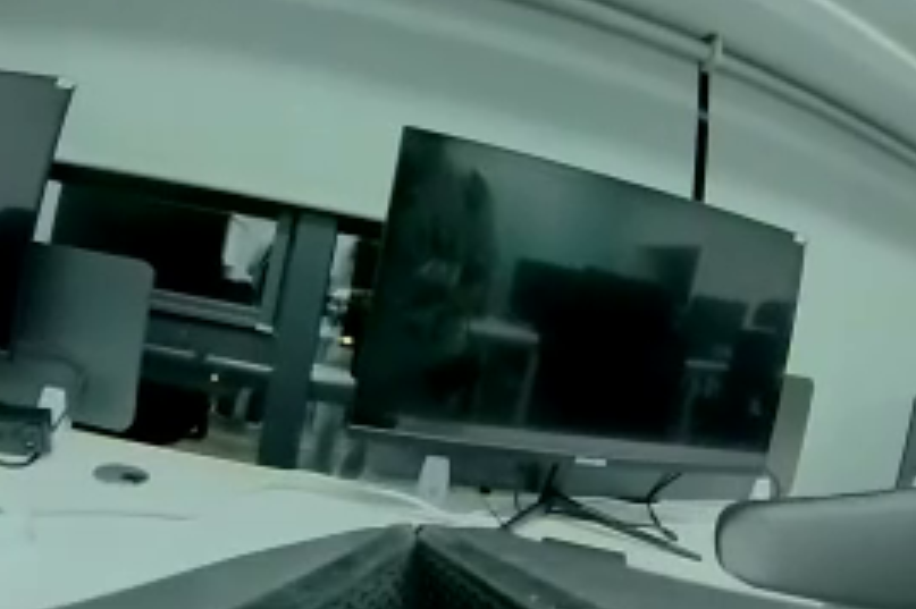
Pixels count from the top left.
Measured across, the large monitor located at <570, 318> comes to 34.7 centimetres.
